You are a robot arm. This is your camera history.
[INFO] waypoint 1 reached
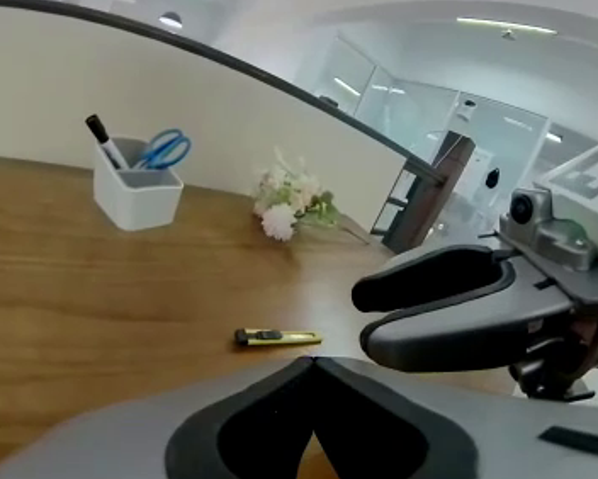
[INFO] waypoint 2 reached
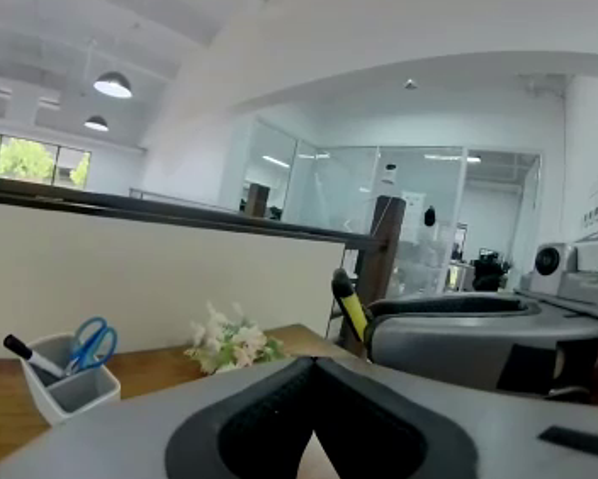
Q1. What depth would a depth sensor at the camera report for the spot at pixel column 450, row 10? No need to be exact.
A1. The depth is 114 cm.

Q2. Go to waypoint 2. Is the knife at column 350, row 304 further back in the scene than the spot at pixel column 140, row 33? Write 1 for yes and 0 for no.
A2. 0

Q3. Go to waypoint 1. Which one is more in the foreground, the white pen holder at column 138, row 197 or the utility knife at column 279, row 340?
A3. the utility knife

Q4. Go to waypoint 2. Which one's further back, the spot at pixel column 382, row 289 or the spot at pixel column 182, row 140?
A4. The spot at pixel column 182, row 140 is the more distant one.

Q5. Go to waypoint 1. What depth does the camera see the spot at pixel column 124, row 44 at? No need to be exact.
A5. 33 cm from the camera.

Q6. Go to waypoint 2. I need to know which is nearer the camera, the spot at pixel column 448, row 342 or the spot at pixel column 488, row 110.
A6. The nearer one is the spot at pixel column 448, row 342.

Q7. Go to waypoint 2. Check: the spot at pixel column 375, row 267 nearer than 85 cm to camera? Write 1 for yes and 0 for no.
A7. 0

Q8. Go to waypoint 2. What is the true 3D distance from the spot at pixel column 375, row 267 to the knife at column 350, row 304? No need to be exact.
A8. Around 148 cm, point to point.

